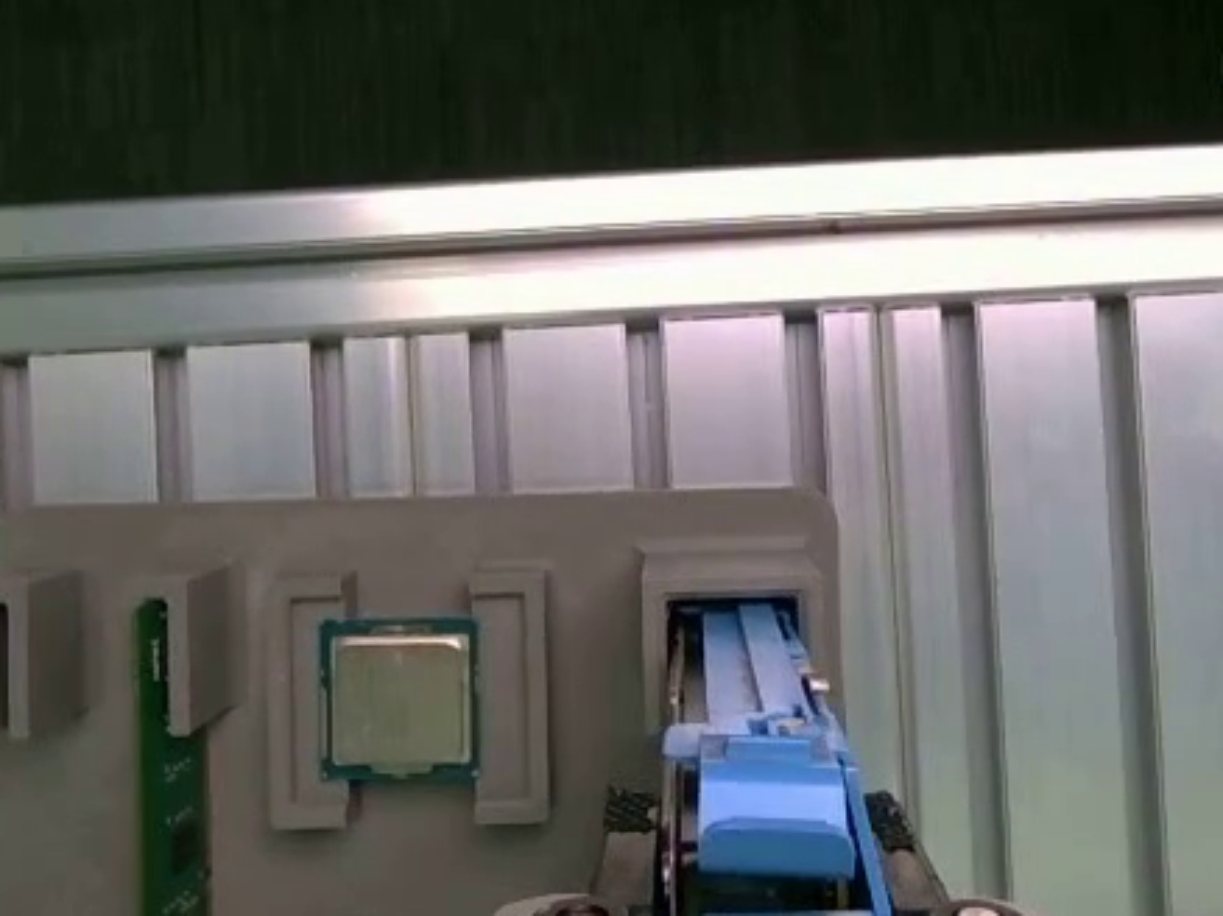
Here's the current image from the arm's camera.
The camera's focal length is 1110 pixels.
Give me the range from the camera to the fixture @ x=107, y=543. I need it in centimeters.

26.4

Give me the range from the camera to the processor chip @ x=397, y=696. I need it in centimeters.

25.4

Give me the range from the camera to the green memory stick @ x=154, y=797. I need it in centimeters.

24.3

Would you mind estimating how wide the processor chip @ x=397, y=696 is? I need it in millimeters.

36

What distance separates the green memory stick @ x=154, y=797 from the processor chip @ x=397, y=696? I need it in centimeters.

5.6

